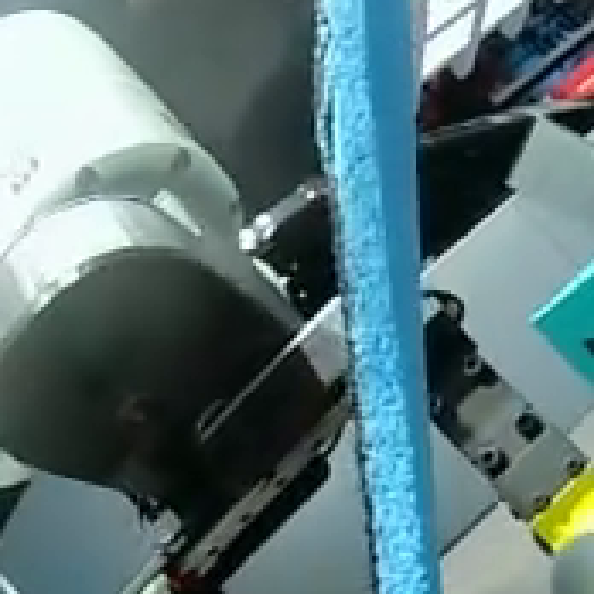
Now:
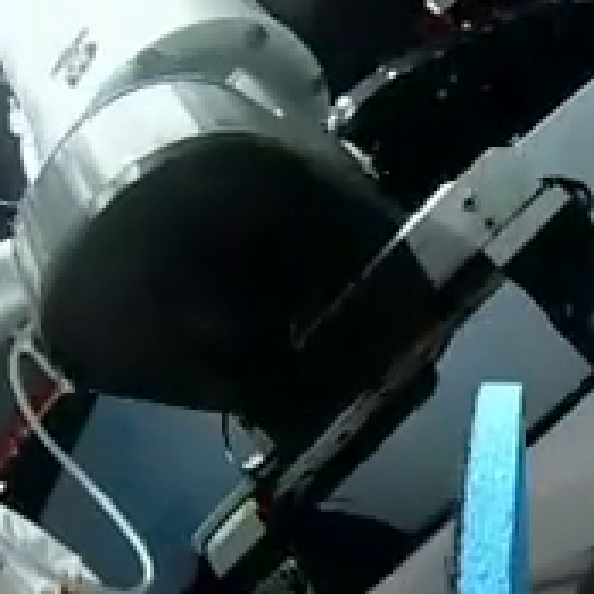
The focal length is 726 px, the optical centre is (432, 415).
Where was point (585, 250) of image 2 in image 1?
[455, 353]
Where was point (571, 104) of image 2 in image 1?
[482, 229]
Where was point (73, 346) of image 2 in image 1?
[10, 429]
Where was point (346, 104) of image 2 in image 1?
[265, 223]
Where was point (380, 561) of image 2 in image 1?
out of view
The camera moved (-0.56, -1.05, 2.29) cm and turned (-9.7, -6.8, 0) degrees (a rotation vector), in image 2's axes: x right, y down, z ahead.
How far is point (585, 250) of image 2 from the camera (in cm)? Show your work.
Match in image 1: (455, 353)
Lens distortion: small
With the camera's turn undone = (455, 353) rotated by (9.7, 6.8, 0) degrees = (544, 225)
Disparity in x = 544 − 585 = -41 px
Pixels from centre = 544 − 432 = 112 px
Depth = (focal length × move right − pixels from centre × move ahead) / disparity = (726 × (-0.56) − 112 × 2.29) / (-41) = (-406.56 − 256.48) / (-41) = -663.04 / (-41) = 16.2 cm
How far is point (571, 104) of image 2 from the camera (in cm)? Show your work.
Match in image 1: (482, 229)
Lens distortion: too large to triangulate
Depth by eye ≈ 236.2 cm
